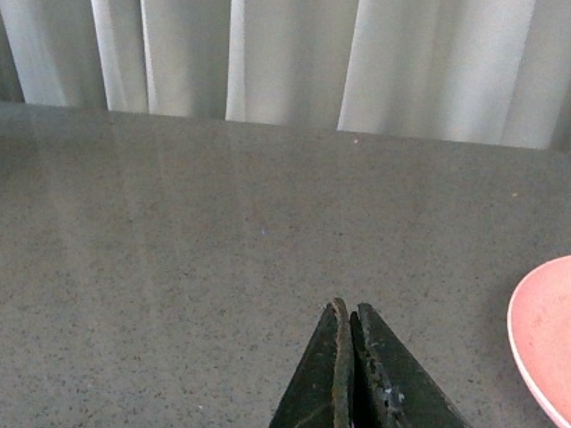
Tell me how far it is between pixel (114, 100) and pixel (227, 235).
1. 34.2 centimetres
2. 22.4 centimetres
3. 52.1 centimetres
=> 1
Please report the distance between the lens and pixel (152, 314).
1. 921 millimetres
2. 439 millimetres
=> 2
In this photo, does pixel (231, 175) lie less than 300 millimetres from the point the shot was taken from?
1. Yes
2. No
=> 2
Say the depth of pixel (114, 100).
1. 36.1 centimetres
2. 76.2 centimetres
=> 2
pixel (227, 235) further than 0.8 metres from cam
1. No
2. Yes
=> 1
